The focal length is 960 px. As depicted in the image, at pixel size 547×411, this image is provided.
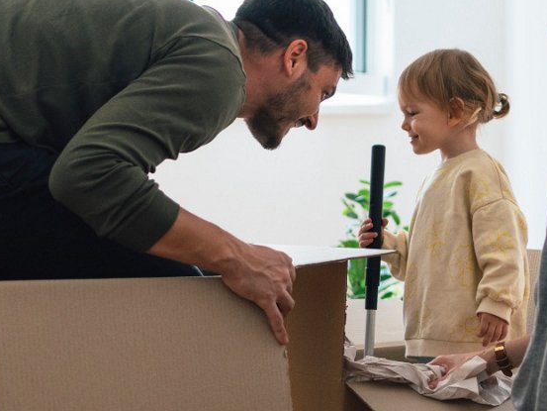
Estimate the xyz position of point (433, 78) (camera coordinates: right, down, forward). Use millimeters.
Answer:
(349, -276, 2101)

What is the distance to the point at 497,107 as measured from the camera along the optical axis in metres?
2.41

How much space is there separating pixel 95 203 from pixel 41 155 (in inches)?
8.1

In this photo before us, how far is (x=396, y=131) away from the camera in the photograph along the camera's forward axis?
3.63 m

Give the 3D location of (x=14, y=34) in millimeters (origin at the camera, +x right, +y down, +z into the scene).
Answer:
(-369, -243, 1364)

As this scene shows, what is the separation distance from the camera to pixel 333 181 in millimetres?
3600

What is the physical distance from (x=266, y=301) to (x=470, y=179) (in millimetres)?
886

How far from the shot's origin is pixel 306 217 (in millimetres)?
3589

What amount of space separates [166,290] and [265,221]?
239 cm

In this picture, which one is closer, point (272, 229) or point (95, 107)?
point (95, 107)

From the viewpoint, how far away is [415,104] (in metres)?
2.12

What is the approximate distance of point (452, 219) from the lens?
6.49 feet

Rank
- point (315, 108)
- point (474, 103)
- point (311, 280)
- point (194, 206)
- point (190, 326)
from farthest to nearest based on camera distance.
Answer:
point (194, 206) → point (474, 103) → point (315, 108) → point (311, 280) → point (190, 326)

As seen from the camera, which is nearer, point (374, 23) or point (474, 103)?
point (474, 103)

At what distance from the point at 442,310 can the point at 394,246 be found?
314 millimetres

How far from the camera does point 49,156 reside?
1.35 m

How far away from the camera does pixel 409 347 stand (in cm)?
192

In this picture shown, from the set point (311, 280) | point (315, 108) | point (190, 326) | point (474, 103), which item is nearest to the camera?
point (190, 326)

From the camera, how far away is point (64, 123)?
1.36m

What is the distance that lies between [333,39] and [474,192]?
0.49 meters

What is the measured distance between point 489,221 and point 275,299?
818mm

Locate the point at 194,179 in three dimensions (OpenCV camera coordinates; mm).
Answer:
(-288, -94, 3501)

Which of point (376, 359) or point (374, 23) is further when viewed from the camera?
point (374, 23)
